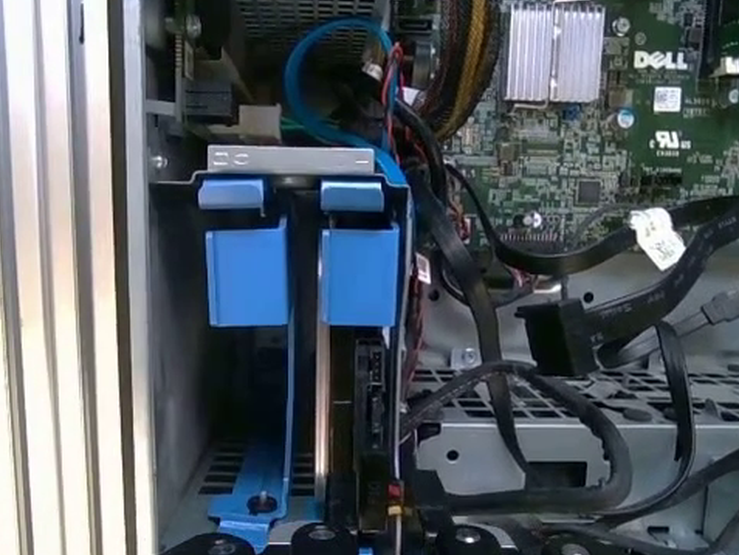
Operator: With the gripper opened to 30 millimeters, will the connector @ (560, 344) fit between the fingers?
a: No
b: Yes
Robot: b
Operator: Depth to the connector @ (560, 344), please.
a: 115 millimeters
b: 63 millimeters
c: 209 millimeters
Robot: a
